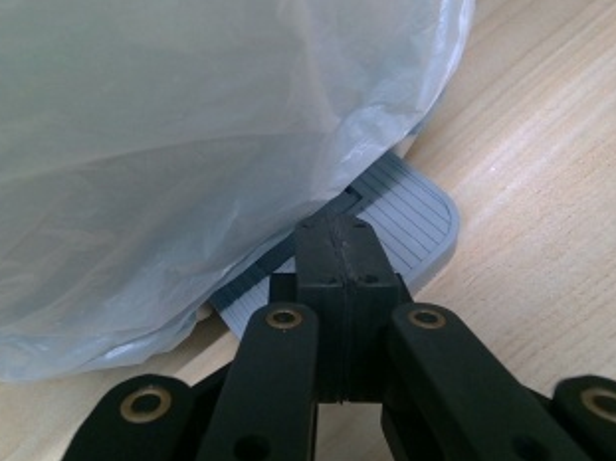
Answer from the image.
Tell me if the spot at <50, 204> is farther away than the spot at <48, 329>. True or false?

false

Estimate the distance from the camera to the white plastic bag at <123, 143>. (Unit: mm)

64 mm

Which is nearest the camera out of the spot at <448, 414> and the spot at <179, 157>?

the spot at <448, 414>

I'd like the distance from the camera to the spot at <575, 175>. (Unit: mm)

123 mm

which is nearer, the spot at <547, 97> or the spot at <401, 450>

the spot at <401, 450>

How long would a straight line from the spot at <48, 329> to the white plastic bag at <123, 143> be, in mm?

58 mm

